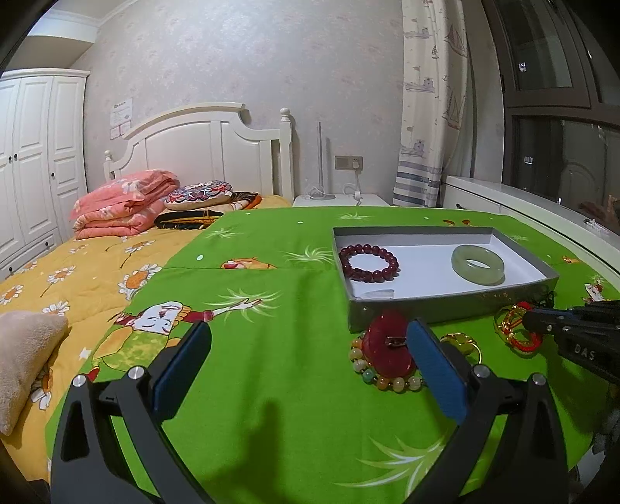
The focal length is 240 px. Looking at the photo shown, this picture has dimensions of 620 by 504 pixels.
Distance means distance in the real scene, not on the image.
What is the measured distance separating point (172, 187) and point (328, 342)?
1551 millimetres

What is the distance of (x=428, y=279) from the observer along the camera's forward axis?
254 millimetres

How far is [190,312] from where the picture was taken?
0.218 m

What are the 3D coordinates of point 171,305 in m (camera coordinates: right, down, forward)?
(-0.150, 0.055, 0.226)

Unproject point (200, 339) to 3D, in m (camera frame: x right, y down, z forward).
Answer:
(-0.050, 0.039, 0.097)

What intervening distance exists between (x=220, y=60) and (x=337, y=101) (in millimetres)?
842

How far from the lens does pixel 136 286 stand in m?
0.560

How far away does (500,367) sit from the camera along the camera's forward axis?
131 mm

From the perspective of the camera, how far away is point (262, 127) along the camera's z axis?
1.326 m

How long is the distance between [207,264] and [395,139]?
1441 mm

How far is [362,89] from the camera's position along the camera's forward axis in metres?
1.201

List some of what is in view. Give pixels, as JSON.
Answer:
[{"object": "red flower bead bracelet", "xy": [388, 349]}]

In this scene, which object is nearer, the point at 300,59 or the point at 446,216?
the point at 446,216

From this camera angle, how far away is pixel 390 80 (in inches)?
45.44

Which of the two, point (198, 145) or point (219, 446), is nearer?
point (219, 446)

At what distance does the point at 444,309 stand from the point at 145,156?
1.914 m

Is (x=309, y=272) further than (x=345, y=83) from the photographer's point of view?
No

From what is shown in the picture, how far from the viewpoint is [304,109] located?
1.276 metres
